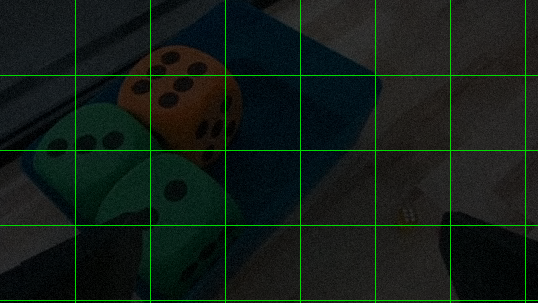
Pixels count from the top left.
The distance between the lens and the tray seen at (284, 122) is 423 millimetres.
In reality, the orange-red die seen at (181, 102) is 103 millimetres wide.
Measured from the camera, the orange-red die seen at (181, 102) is 337 millimetres away.
